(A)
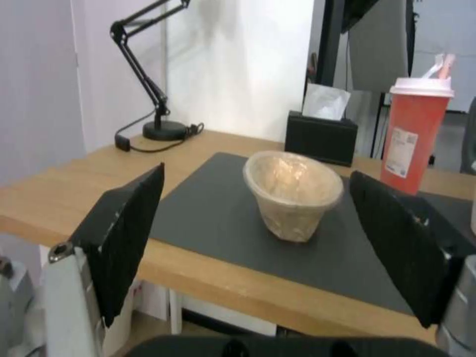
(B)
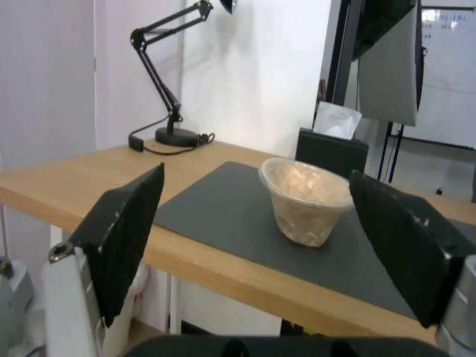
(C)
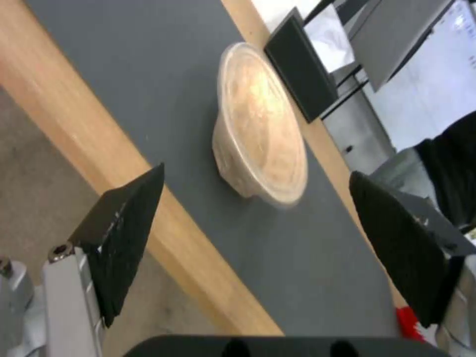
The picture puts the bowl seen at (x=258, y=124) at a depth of 13.8 inches.
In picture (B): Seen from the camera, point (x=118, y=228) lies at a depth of 3.4 inches.
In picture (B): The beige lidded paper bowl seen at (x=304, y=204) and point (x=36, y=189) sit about 16.8 inches from each other.
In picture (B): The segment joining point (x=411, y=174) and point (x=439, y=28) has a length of 43.9 inches.
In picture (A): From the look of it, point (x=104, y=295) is 3.2 inches from the camera.
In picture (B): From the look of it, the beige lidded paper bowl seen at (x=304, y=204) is 11.5 inches from the camera.
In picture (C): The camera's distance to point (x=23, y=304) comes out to 2.8 inches.
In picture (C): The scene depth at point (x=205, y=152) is 11.5 inches.
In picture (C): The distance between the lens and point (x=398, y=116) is 99.5 inches.
